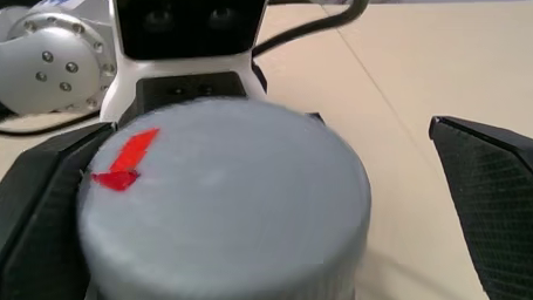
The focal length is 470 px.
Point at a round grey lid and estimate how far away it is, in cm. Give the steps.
Pixel: (244, 211)
Opposite edges: (78, 229), (367, 180)
Span in pixels = √((367 − 78)² + (229 − 180)²) = 293 px
True span ≈ 4.7 cm
Depth = focal length × true span ÷ span in pixels = 470 × 4.7 ÷ 293 = 7.5 cm
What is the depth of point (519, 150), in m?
0.074
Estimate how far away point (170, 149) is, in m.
0.081
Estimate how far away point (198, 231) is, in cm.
6.7
